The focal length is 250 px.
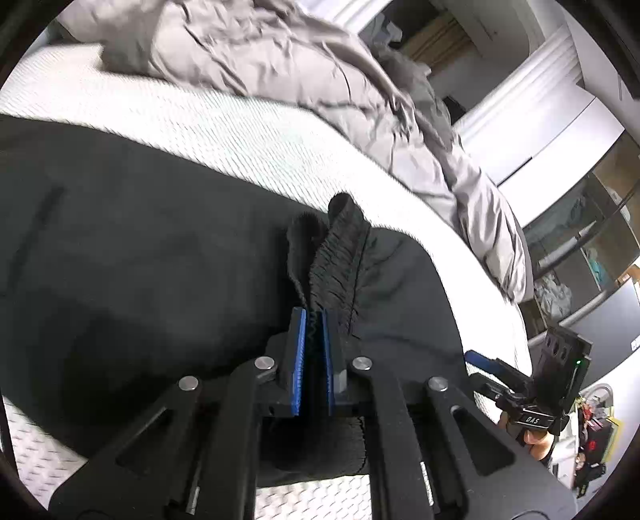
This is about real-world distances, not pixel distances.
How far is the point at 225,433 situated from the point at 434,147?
767 mm

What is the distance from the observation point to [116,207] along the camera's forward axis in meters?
0.123

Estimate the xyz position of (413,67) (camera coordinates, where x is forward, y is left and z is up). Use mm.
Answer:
(518, -289, 541)

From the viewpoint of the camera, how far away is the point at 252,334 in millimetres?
140

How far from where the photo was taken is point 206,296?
0.138 m

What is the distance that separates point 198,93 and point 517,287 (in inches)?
41.67

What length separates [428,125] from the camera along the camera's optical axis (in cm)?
57.9

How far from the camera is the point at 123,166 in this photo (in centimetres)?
13.8

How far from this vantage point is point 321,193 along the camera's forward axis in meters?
0.311

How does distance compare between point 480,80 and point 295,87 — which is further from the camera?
point 480,80

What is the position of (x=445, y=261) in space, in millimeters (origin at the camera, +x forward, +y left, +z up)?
(487, -286, -12)

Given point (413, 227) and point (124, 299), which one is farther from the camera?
point (413, 227)

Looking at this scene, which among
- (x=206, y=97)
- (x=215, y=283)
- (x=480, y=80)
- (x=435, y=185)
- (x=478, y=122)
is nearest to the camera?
(x=215, y=283)

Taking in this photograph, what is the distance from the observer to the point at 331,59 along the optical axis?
0.427m

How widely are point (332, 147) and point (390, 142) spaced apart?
0.186 metres

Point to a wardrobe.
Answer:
[579,199]

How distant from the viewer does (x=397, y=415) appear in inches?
2.04

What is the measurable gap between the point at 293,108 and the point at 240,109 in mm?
161
